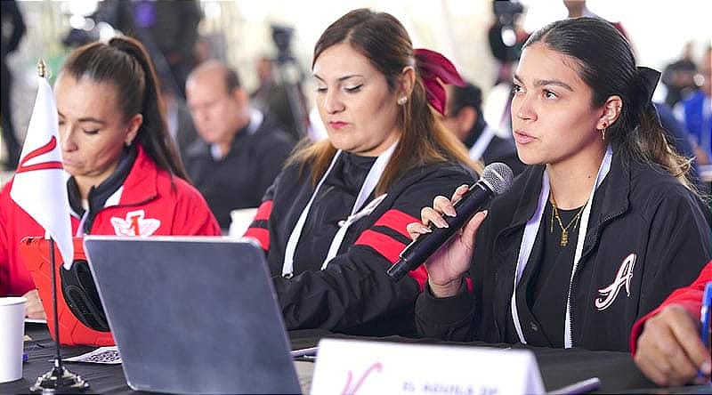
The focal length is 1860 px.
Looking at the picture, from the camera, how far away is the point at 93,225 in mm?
4551

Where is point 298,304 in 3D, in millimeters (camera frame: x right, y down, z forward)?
(-116, 217, 3769)

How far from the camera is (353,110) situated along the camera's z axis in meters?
4.36

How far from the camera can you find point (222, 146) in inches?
391

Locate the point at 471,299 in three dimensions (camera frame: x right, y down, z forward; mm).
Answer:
(228, 201, 3672)

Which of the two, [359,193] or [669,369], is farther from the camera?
[359,193]

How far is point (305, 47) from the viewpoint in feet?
59.9

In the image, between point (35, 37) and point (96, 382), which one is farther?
point (35, 37)

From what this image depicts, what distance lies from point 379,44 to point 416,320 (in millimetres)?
856

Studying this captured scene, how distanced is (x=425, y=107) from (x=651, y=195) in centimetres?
120

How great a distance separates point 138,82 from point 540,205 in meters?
1.37

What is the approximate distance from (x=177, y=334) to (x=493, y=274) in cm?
142

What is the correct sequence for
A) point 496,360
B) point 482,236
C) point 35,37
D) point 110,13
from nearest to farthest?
point 496,360 → point 482,236 → point 110,13 → point 35,37

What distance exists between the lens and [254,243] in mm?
2257

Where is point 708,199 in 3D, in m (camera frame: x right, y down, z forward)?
(0.76, 0.00, 3.98)

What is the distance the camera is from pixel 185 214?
4662 millimetres

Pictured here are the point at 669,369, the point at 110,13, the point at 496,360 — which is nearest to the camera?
the point at 496,360

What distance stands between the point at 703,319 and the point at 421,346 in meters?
0.49

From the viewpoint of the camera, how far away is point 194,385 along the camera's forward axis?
253 centimetres

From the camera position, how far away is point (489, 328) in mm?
3752

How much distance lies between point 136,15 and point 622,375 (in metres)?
10.7

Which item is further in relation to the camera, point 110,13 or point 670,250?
point 110,13

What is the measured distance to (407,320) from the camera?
409 centimetres
